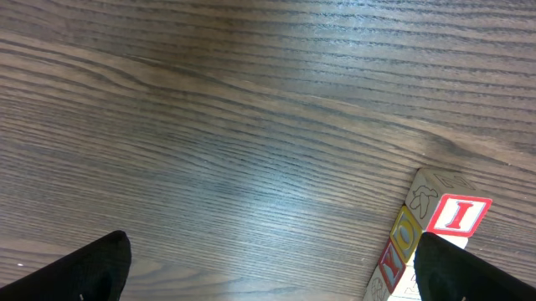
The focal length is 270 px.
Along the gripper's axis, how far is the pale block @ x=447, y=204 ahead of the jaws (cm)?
5.6 cm or so.

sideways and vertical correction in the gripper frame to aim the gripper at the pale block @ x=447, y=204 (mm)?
The gripper should go 104 mm to the right and 24 mm down.

